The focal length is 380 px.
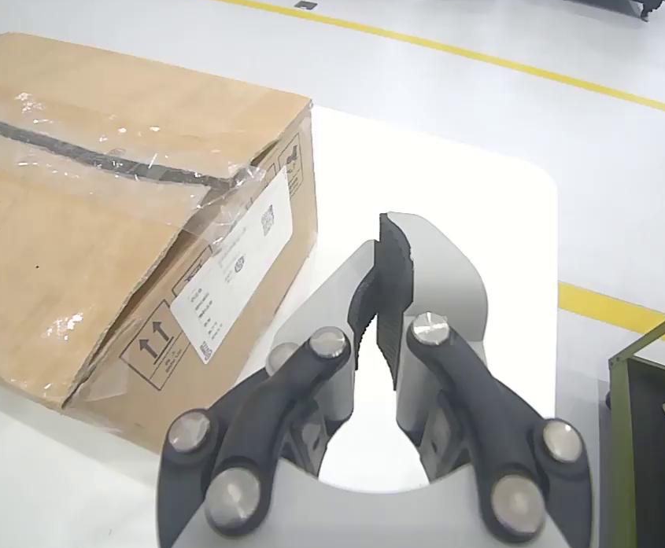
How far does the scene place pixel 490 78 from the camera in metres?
1.73

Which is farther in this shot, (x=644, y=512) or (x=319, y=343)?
(x=644, y=512)

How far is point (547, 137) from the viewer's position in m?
1.50

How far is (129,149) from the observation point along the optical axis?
8.64 inches

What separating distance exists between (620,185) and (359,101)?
3.819ft

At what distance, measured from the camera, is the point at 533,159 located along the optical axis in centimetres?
141.6

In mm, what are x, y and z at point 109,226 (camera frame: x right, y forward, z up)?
(-105, 189, 23)

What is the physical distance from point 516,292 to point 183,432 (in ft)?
1.19

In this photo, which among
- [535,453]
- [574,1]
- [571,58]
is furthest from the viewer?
[574,1]

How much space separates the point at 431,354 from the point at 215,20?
2309 millimetres

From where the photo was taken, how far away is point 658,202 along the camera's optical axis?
1312mm

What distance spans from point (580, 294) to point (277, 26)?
1.89 metres

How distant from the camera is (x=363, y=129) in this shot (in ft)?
1.63

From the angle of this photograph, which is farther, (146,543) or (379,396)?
(379,396)

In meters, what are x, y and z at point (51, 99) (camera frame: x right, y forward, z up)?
(-0.183, 0.251, 0.113)

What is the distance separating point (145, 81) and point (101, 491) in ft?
0.93

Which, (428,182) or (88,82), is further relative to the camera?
(428,182)

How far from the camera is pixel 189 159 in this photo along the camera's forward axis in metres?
0.21

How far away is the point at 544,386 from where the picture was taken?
0.32 meters

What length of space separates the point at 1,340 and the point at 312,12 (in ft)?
7.71

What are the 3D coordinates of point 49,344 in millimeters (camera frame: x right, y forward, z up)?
(-108, 158, -27)

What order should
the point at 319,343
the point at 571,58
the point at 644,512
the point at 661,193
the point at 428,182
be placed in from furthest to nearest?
the point at 571,58 > the point at 661,193 > the point at 644,512 > the point at 428,182 > the point at 319,343

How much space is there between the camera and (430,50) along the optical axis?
1.83 meters
